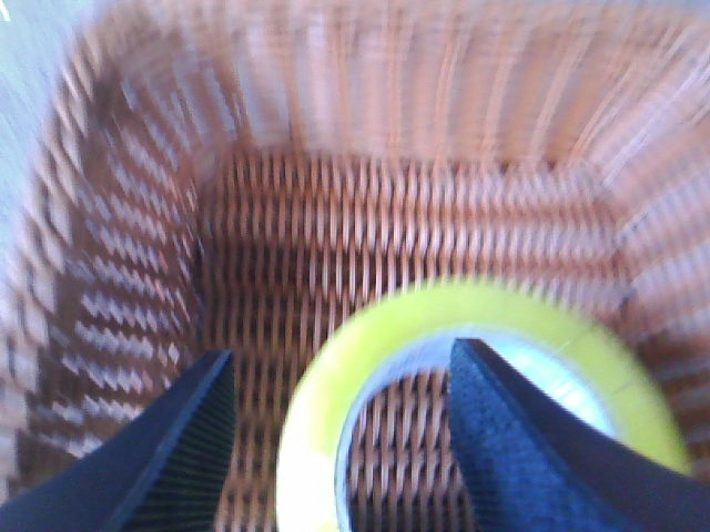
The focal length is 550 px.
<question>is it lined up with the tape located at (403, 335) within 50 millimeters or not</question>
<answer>yes</answer>
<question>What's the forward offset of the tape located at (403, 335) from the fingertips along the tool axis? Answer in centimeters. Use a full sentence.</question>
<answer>For the fingertips to be even with the tape located at (403, 335), the arm must advance 5.3 centimeters.</answer>
